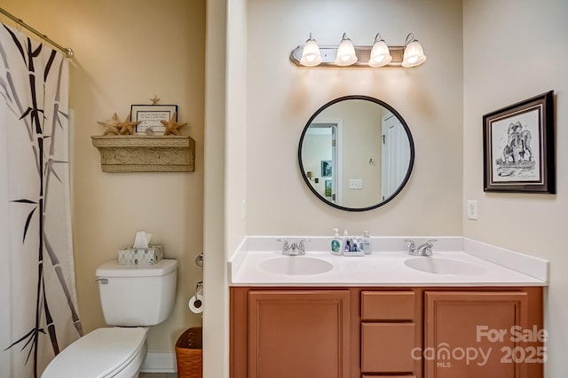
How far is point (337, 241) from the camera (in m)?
1.716
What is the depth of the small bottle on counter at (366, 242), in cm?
171.0
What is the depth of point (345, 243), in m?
1.704
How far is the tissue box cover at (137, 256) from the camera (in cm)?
160.6
